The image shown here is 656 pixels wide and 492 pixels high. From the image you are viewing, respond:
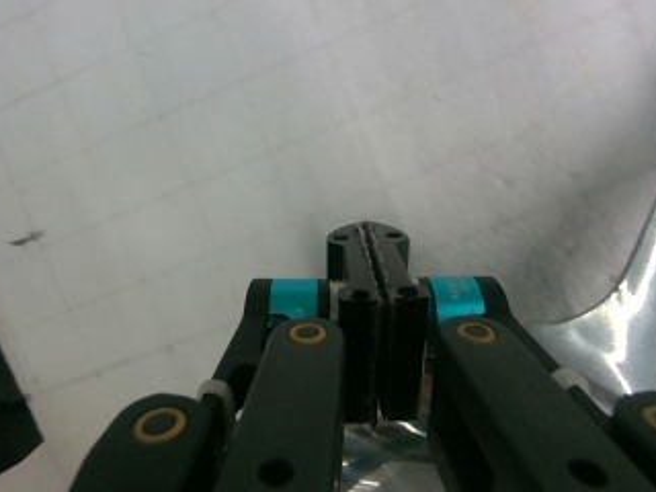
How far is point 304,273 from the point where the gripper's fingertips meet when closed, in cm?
1.6

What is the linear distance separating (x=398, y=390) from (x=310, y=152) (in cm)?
6.7

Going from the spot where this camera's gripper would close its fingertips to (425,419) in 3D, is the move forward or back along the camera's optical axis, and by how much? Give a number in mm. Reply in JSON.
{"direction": "back", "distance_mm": 36}

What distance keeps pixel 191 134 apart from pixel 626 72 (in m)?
0.11

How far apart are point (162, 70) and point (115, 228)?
0.148 ft

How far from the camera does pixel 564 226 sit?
0.12 meters

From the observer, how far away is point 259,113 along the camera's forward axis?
0.12 metres

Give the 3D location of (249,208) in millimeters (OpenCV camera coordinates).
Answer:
(-22, -10, 121)

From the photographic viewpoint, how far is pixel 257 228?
0.12 m

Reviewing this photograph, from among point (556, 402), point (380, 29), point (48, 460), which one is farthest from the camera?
point (48, 460)

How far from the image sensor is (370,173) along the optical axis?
118 millimetres

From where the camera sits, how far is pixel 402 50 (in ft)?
0.37

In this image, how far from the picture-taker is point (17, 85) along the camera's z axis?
0.394 feet

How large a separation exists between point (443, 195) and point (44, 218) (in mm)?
112

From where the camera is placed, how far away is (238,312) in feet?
0.41

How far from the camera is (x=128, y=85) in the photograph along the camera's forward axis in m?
0.12

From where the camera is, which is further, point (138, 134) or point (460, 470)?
point (138, 134)

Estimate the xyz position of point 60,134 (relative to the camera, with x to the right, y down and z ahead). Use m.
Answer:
(-0.074, -0.031, 0.121)

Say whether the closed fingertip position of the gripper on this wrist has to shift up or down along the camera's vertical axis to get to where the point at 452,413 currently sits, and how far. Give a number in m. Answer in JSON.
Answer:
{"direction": "down", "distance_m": 0.019}

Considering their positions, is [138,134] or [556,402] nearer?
[556,402]

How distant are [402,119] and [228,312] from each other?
7.0cm

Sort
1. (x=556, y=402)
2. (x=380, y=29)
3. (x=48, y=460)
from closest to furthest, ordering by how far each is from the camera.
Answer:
1. (x=556, y=402)
2. (x=380, y=29)
3. (x=48, y=460)

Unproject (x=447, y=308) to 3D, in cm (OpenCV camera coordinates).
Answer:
(2.0, 1.0, 7.5)

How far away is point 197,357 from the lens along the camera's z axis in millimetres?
127

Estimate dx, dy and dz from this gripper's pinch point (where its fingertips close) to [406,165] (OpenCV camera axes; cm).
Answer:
(1.4, -2.8, 0.4)

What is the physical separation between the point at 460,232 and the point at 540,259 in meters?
0.02
